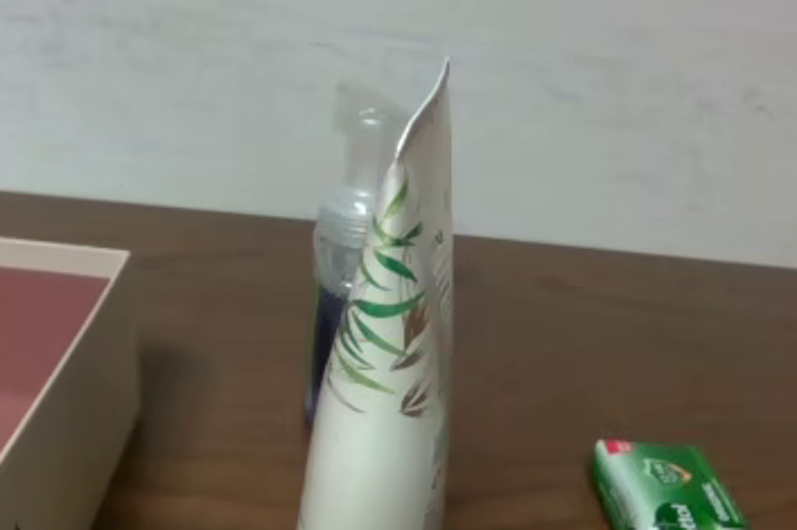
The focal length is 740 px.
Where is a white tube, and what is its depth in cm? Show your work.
Position in the image: (373, 398)
Edge pixels: (328, 365), (451, 380)
Size in the image = sqrt((451 - 328)^2 + (380 - 365)^2) = 124 px
Real size: about 3.5 cm
Depth = focal length * real size / size in the image = 740 * 3.5 / 124 = 20.9 cm
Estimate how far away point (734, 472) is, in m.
0.394
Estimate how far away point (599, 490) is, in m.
0.355
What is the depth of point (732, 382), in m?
0.473
